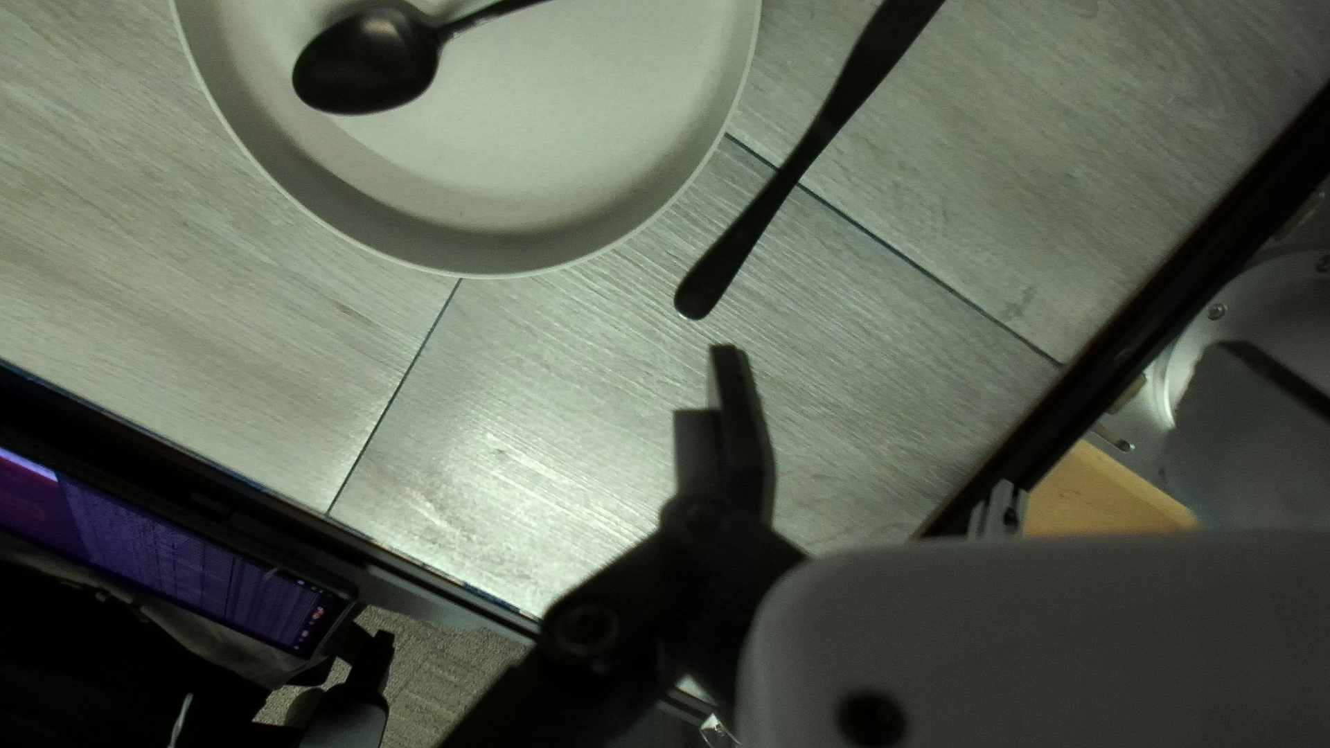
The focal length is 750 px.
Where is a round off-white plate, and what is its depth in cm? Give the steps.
Location: (496, 180)
Edge pixels: (237, 138), (718, 138)
Span in pixels = 718 - 237 = 481 px
Actual span: about 22.2 cm
Distance = focal length * actual span / span in pixels = 750 * 22.2 / 481 = 34.6 cm
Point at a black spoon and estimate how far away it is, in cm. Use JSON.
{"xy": [713, 269], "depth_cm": 39.2}
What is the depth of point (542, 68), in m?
0.35
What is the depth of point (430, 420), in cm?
42.5
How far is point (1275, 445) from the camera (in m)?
0.12
